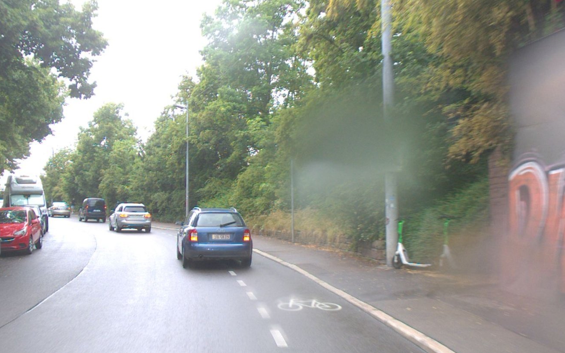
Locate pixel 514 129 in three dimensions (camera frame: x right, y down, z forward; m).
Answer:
(3.78, -0.73, 11.42)

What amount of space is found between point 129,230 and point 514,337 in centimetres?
3014

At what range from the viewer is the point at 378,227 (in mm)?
18172

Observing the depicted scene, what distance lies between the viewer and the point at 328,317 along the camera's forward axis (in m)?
9.61

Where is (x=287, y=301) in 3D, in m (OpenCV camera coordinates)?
(0.08, 1.97, 11.50)

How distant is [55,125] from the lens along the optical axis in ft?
87.9

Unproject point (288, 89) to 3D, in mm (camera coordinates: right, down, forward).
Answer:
(374, -4811, 40604)

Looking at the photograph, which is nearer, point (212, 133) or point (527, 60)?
point (527, 60)

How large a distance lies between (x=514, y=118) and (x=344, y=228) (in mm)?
10023

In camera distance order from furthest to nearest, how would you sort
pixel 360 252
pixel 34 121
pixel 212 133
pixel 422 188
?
pixel 212 133
pixel 34 121
pixel 360 252
pixel 422 188

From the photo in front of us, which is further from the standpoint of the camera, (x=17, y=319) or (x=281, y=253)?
(x=281, y=253)

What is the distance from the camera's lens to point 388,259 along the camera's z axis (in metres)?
17.0

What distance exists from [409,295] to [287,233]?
16.8 meters

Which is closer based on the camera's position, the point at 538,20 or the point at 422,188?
the point at 538,20

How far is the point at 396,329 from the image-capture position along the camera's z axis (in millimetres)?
8749

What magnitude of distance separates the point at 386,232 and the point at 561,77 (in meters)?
7.95

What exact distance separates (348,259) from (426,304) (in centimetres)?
818

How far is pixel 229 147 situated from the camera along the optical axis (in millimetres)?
46345

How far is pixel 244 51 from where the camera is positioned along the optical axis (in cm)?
3959

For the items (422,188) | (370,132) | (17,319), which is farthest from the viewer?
(370,132)

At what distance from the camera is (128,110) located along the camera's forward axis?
71616mm

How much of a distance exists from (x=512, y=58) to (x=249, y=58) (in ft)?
95.3

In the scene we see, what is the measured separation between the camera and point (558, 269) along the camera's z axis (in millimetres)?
9446
